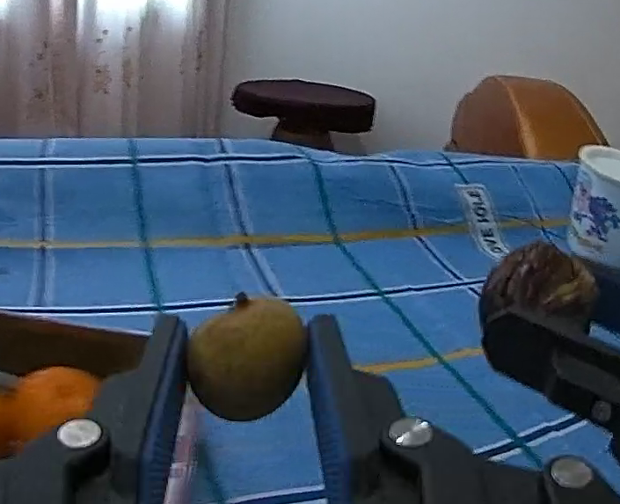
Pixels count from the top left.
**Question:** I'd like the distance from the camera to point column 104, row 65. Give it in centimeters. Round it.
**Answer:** 159cm

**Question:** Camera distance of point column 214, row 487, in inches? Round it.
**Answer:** 8in

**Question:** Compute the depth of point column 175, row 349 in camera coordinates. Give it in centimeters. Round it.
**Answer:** 11cm

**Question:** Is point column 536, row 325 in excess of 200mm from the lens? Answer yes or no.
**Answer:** No

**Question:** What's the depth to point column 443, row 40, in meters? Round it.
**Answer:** 2.37m

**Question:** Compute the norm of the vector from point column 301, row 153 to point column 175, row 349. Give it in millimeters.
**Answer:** 383mm

